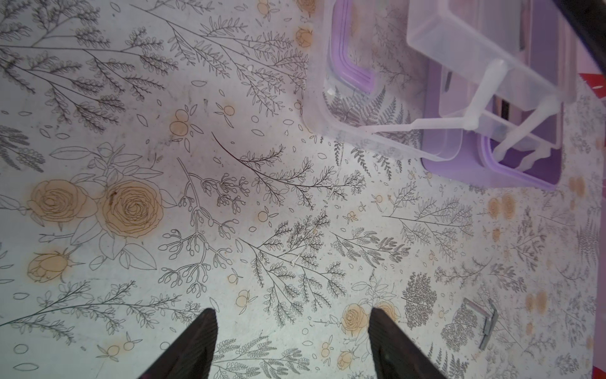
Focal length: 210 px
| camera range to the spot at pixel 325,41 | 21.8 cm |
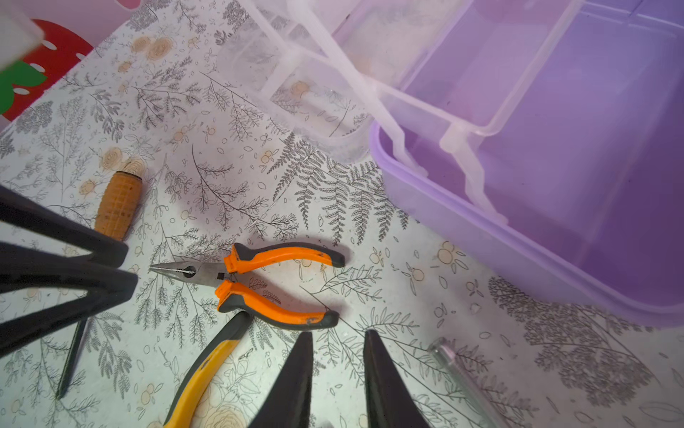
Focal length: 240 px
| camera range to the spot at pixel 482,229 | 11.5 cm |
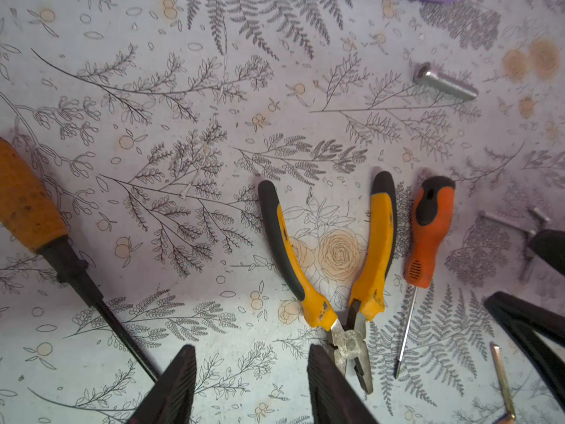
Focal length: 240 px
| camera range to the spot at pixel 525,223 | 26.0 cm |
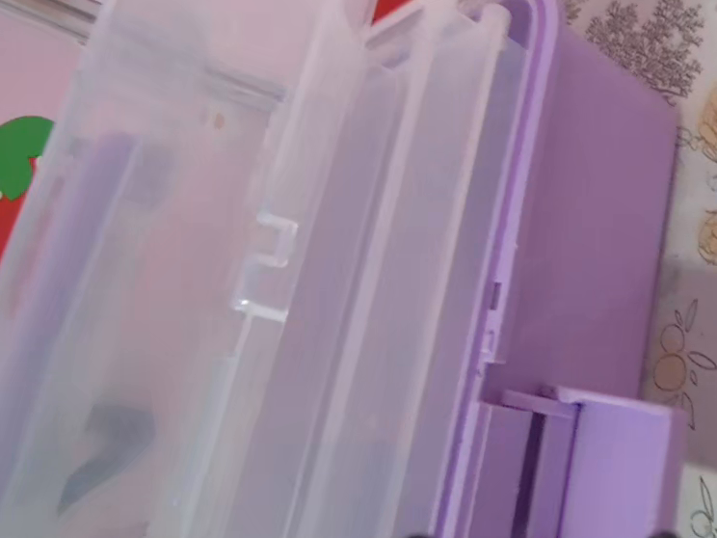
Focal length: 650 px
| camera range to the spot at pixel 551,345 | 17.8 cm |
